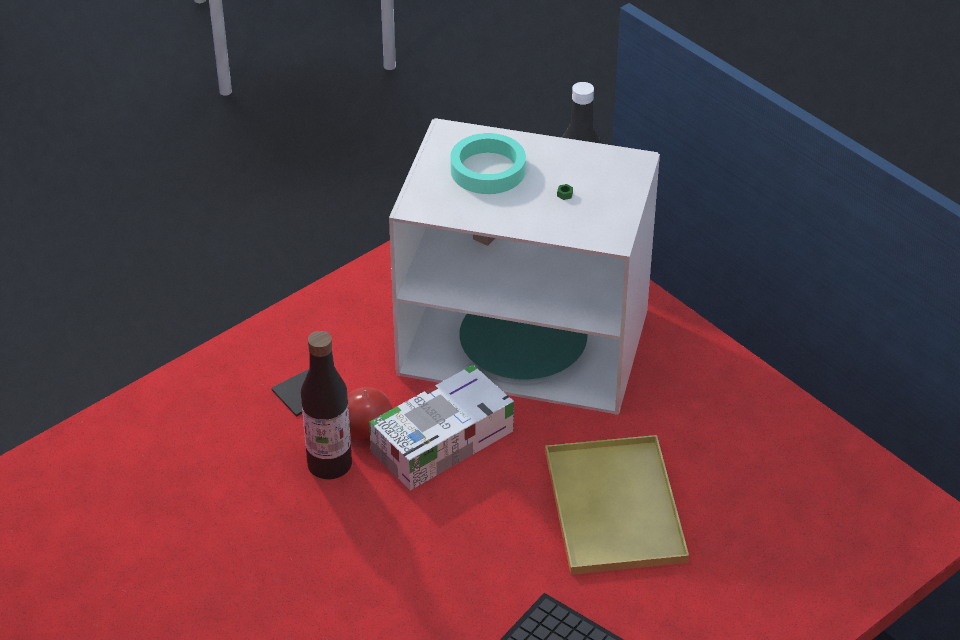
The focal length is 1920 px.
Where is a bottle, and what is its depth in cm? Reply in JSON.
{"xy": [325, 412], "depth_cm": 247.6}
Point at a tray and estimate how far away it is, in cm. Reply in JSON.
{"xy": [615, 505], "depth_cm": 252.6}
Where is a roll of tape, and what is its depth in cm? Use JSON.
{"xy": [488, 180], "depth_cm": 252.6}
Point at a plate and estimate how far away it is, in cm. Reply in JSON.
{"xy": [519, 347], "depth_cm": 273.4}
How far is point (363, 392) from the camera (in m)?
2.591
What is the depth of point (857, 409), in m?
3.020
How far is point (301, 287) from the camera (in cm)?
386.8
